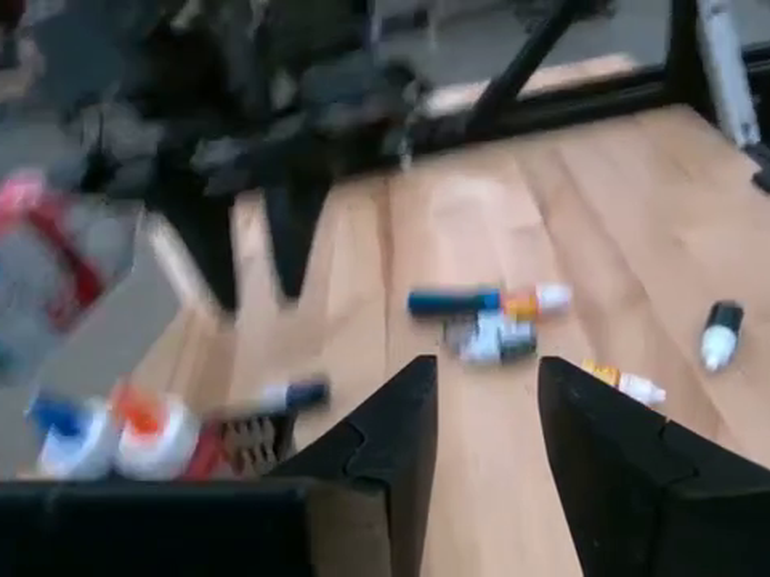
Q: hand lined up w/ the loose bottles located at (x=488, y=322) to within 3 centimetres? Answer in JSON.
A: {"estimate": false}
